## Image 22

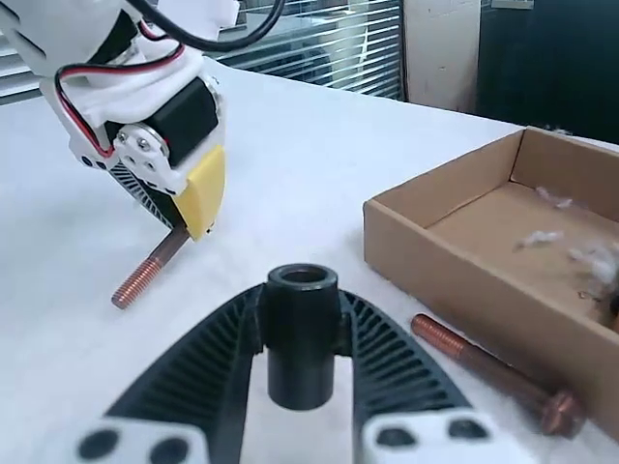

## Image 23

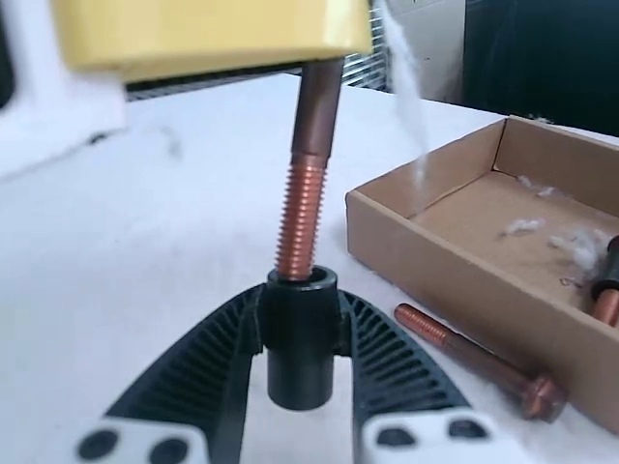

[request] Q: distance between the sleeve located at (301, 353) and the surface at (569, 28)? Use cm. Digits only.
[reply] 61.1
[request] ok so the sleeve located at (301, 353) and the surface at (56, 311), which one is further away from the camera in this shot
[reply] surface at (56, 311)
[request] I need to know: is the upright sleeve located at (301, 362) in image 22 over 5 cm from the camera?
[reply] Yes.
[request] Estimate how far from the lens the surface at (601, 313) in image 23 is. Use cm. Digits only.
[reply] 19.8
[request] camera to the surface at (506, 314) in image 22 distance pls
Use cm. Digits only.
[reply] 19.7
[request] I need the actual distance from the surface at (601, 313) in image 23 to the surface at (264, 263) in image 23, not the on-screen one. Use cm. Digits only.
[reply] 17.5
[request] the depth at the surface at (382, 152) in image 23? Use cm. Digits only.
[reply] 38.6
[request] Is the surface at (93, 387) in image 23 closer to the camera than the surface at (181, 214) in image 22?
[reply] Yes.
